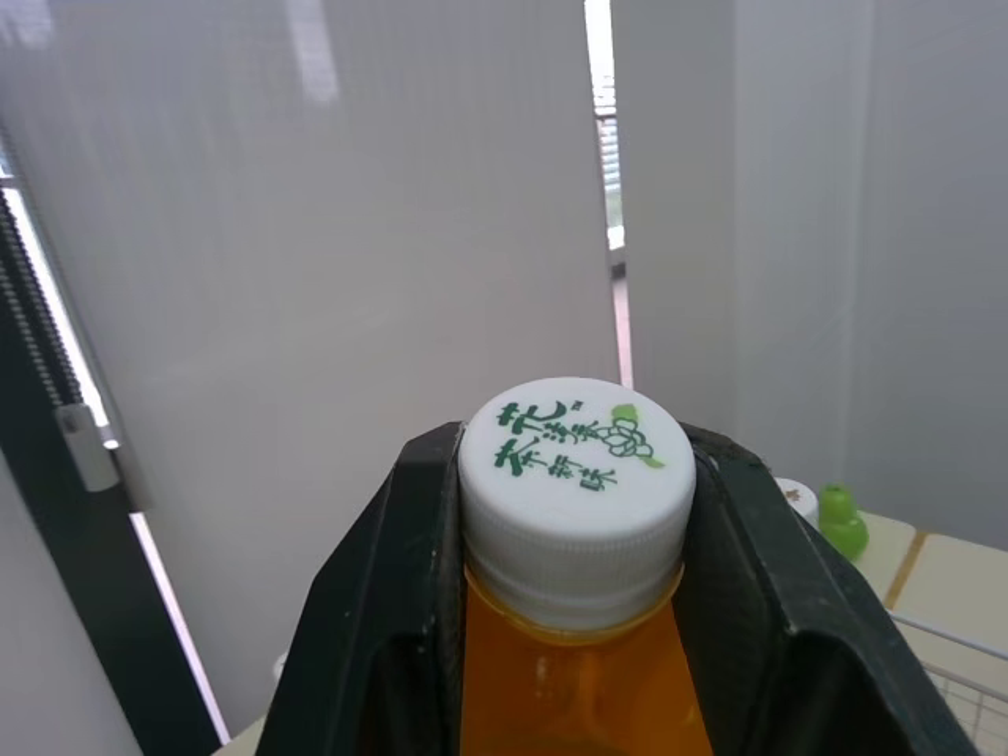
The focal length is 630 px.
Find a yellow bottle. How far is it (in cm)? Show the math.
Pixel: (575, 468)
Edge pixels: (469, 567), (681, 566)
Size in pixels = √((681 − 469)² + (567 − 566)²) = 212 px
Real size ≈ 2.7 cm
Distance = focal length × real size / size in pixels = 630 × 2.7 / 212 = 8.0 cm
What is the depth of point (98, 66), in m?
0.506
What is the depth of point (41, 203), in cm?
49.9
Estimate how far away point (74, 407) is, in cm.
52.5
